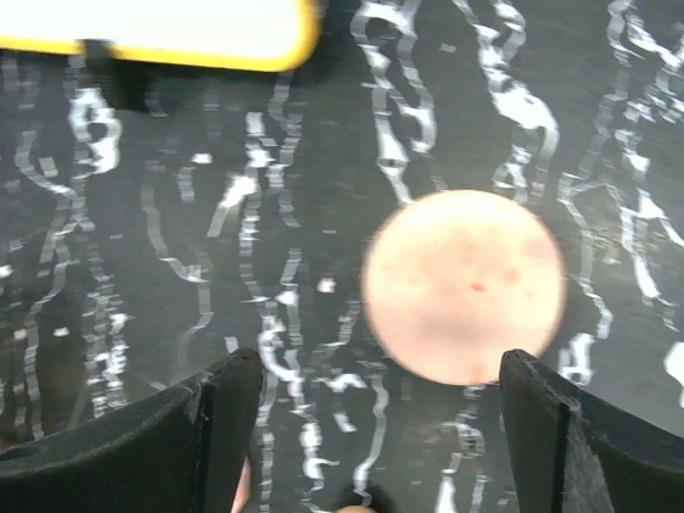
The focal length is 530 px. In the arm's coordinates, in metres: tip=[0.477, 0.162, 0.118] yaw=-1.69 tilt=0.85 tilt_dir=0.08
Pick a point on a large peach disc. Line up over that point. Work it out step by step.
Large peach disc: at (463, 286)
Where the gripper would land: (427, 328)
Gap right in the image ≈ 0.016 m
Gap up in the image ≈ 0.019 m
Image right, in the arm's axes = (cos(yaw), sin(yaw)) = (cos(-1.69), sin(-1.69)) = (-0.119, -0.993)
Image up, in the arm's axes = (-sin(yaw), cos(yaw)) = (0.993, -0.119)
Move = gap right × image right + gap up × image up = 0.016 × (-0.119, -0.993) + 0.019 × (0.993, -0.119) = (0.017, -0.018) m
Goal = tip + move = (0.477, 0.162) + (0.017, -0.018) = (0.494, 0.144) m
Length of the move = √(0.017² + (-0.018)²) = 0.025 m
Lined up already (within 0.02 m)? 0.025 ≥ 0.02, so no
